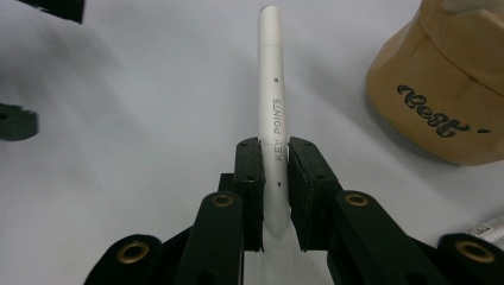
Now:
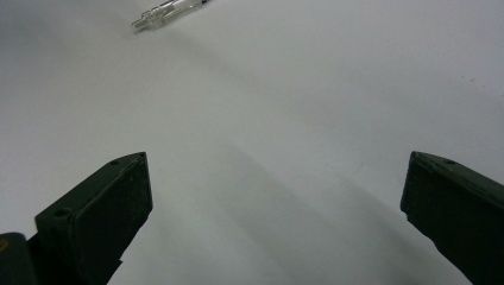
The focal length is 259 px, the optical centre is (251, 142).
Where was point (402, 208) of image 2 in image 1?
on the gripper
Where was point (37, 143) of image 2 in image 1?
out of view
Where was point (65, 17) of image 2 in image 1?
[166, 214]
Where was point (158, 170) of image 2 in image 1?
out of view
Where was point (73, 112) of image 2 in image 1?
out of view
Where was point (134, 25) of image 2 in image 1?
out of view
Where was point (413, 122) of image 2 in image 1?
out of view
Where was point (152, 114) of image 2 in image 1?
out of view
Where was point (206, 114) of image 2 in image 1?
out of view
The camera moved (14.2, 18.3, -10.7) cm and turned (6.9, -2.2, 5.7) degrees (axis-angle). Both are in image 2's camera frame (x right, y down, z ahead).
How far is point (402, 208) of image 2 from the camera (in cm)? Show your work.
In image 1: it moves with the camera, so can't triangulate
Estimated depth ≈ 8.9 cm
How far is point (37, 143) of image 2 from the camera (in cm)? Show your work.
In image 1: out of view, so can't triangulate
Estimated depth ≈ 17.3 cm
